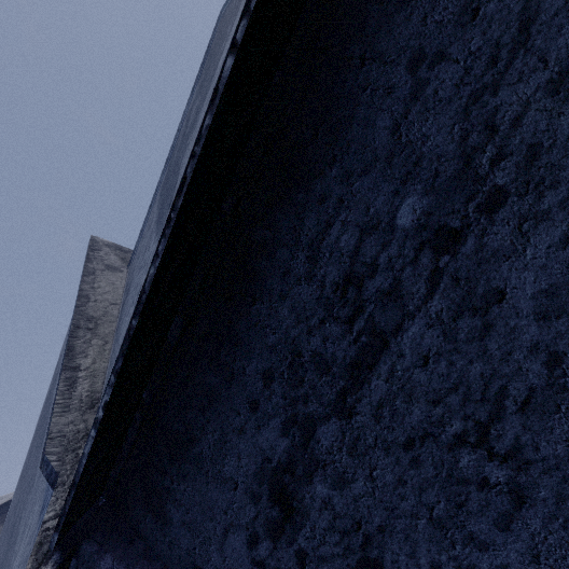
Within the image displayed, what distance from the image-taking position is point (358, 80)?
84.9 inches

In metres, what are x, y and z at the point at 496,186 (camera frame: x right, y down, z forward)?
(1.20, -0.55, 1.85)

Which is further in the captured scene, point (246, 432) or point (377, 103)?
point (246, 432)

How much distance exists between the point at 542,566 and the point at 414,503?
70 centimetres

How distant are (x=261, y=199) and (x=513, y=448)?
2226mm

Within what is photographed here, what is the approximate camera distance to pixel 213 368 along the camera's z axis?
283cm

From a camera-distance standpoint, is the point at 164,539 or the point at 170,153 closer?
the point at 164,539

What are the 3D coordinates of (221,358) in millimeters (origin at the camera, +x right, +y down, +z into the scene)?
(-488, 577, 2794)

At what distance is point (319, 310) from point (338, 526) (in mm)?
1487

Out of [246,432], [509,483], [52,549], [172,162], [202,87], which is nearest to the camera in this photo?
[509,483]

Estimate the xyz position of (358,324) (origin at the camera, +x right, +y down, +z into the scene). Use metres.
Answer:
(0.49, 0.26, 2.27)

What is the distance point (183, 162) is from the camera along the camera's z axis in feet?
14.6

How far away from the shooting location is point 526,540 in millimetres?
1916

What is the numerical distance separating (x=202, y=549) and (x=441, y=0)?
4.32 m

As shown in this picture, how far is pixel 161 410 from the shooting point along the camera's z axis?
312 centimetres

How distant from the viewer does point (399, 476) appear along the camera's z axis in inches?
87.2

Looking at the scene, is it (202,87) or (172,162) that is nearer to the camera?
(202,87)

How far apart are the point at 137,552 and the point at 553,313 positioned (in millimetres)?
3792

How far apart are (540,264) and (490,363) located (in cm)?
62

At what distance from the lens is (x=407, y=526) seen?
2.21 meters

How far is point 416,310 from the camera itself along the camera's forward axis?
209cm

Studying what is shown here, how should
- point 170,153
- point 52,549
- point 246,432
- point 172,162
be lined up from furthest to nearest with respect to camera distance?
1. point 170,153
2. point 172,162
3. point 52,549
4. point 246,432

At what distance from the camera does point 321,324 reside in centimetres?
239
